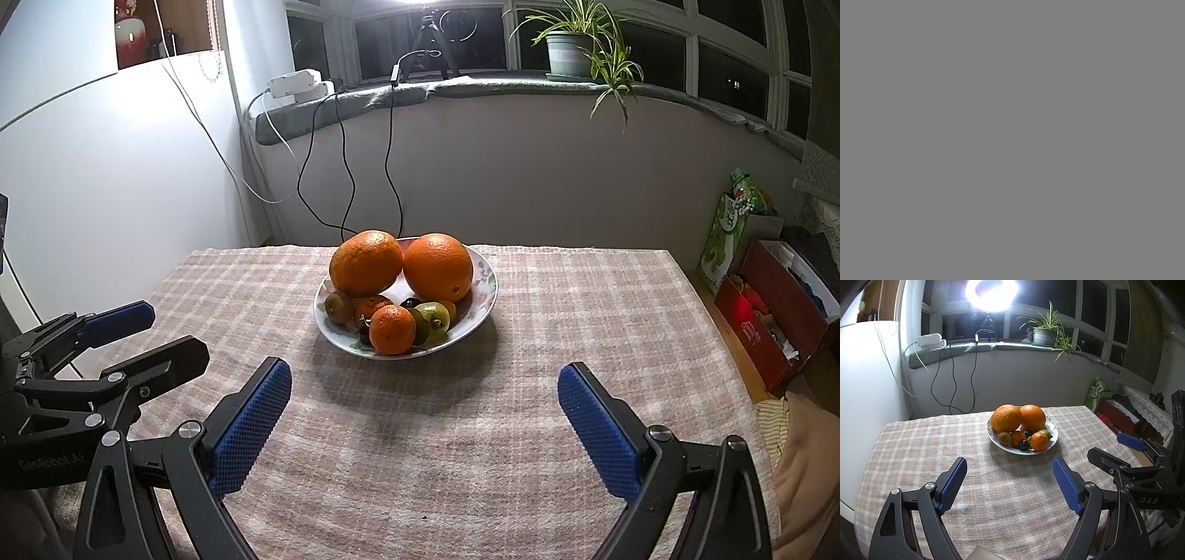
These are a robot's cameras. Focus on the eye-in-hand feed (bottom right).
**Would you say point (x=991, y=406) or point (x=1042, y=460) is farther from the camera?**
point (x=991, y=406)

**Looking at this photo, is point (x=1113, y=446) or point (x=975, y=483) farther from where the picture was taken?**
point (x=1113, y=446)

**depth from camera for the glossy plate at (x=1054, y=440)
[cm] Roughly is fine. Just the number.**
29

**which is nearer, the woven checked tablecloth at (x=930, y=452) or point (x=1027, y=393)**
woven checked tablecloth at (x=930, y=452)

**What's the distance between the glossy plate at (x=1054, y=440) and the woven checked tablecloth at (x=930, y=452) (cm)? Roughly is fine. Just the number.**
29

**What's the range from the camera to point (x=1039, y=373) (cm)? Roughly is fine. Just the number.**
68

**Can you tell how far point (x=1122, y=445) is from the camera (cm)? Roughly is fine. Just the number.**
32

